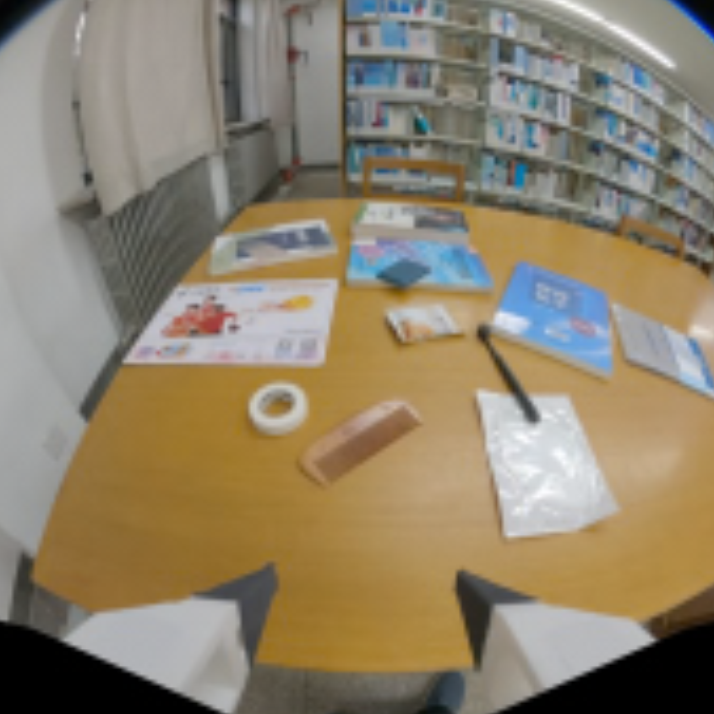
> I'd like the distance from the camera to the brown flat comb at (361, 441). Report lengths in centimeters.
38.4
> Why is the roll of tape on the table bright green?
The roll of tape is actually white, not green.
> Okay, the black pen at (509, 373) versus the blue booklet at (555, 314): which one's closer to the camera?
black pen
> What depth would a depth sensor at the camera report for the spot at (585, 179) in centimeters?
220.5
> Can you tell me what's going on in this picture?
A two-jawed gripper faces a wooden table scattered with books, a comb, a roll of tape and other small items, with full bookshelves in the background.
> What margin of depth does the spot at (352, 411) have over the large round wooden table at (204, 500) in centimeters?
9.0
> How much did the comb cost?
The photo can't tell me that.
